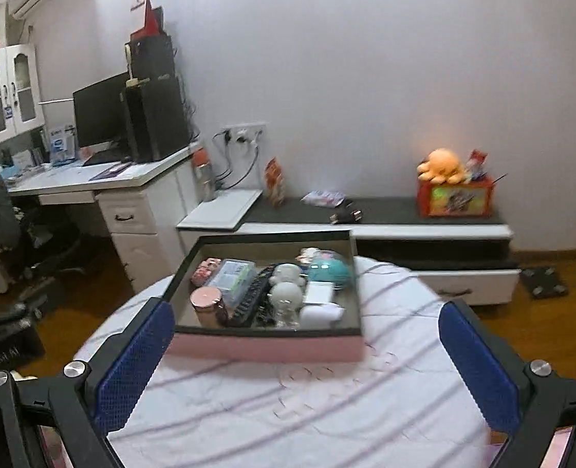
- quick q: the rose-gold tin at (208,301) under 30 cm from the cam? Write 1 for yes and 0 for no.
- 0
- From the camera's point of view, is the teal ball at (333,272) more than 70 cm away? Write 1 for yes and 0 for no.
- 0
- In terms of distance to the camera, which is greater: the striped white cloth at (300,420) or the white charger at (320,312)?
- The white charger is deeper.
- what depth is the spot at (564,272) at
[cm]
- 130.2 cm, roughly.
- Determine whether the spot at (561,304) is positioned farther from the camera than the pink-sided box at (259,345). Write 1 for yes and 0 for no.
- 1
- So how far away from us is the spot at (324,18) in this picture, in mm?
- Around 1176 mm.
